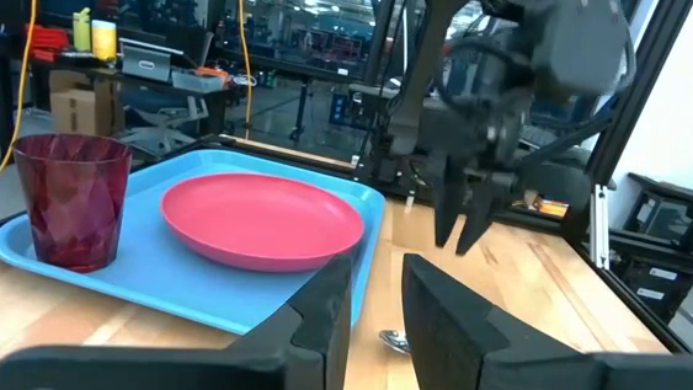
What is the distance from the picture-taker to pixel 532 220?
0.799 metres

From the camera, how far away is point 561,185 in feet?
1.057

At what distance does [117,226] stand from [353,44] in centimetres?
366.3

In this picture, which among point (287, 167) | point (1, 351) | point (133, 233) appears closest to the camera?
point (1, 351)

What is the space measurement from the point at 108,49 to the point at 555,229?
7.951ft

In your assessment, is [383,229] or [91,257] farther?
[383,229]

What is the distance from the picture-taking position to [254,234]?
1.656 feet

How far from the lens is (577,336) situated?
1.519 ft

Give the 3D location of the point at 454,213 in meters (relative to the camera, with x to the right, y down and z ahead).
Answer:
(0.110, 0.019, 0.407)

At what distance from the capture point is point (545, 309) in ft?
1.674

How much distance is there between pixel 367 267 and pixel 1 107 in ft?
10.085

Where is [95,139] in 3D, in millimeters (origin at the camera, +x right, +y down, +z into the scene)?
(-256, -56, 399)

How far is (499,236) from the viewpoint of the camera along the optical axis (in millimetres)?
726

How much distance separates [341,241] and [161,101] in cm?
333.0

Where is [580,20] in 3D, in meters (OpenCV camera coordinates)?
(0.174, -0.130, 0.300)

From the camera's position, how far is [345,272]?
91 millimetres

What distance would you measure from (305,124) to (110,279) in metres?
3.558

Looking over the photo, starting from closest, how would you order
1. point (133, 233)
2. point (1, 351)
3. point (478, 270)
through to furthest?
point (1, 351) < point (133, 233) < point (478, 270)

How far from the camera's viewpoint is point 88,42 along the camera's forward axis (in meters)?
2.286

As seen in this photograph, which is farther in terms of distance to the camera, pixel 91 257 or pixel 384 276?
pixel 384 276

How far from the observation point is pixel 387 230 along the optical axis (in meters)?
0.641

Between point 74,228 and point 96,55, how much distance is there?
2.326 meters

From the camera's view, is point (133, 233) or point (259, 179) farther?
point (259, 179)
